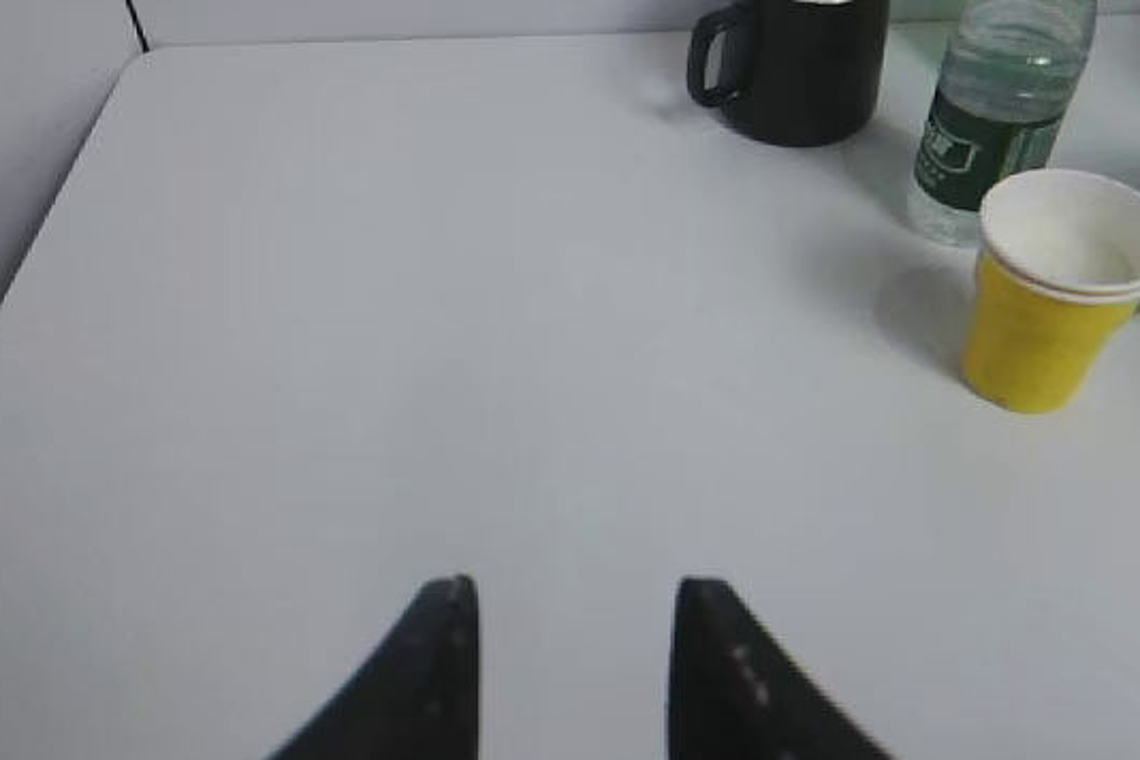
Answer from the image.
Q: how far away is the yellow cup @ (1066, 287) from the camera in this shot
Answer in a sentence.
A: Looking through the camera, the yellow cup @ (1066, 287) is about 0.394 meters away.
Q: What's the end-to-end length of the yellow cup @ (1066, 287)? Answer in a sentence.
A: In real life, the yellow cup @ (1066, 287) is about 0.098 meters long.
